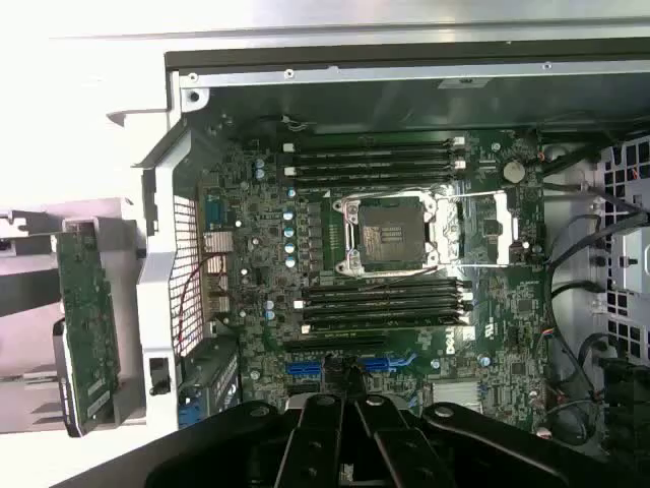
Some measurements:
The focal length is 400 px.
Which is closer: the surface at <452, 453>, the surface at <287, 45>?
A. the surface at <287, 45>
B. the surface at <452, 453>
B
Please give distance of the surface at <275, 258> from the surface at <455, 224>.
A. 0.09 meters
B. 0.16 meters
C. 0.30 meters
B
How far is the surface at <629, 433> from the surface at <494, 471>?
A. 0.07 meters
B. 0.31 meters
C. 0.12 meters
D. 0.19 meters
B
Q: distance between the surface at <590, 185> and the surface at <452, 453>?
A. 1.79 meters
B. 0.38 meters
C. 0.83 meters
B
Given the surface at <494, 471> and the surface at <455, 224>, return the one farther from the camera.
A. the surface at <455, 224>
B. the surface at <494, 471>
A
